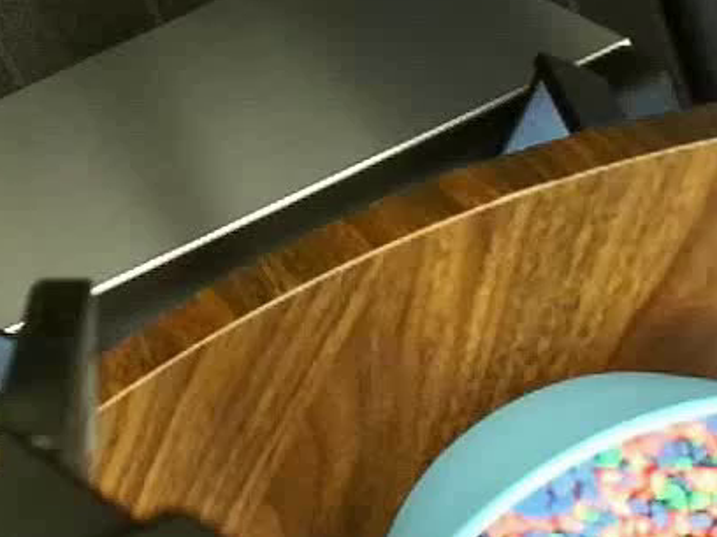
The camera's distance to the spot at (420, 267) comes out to 33.9 cm.
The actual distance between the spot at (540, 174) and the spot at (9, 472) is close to 25.0 cm.
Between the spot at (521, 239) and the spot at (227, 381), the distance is 8.5 cm.
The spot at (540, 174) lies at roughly 34.4 cm from the camera.
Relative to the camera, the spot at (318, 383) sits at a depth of 34.4 cm.
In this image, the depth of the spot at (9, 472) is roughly 11.0 cm.
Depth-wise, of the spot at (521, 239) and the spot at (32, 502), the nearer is the spot at (32, 502).
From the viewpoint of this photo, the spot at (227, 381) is 33.6 cm away.
